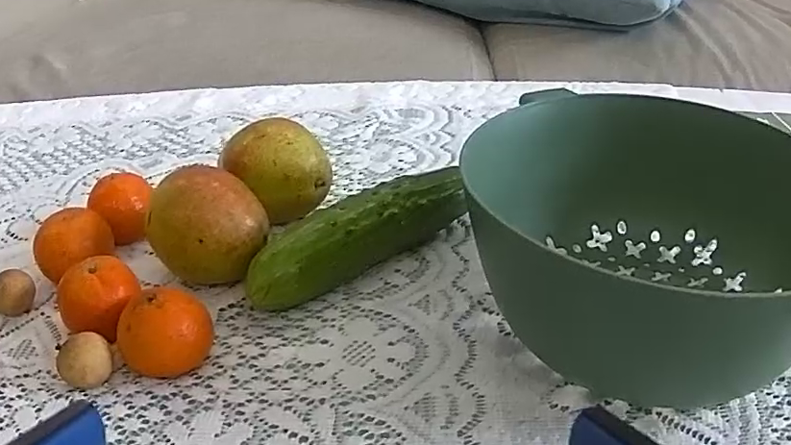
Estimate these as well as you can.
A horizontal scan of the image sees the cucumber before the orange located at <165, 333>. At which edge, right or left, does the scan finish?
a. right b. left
b.
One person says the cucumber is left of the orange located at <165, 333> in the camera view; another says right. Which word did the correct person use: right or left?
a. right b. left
a.
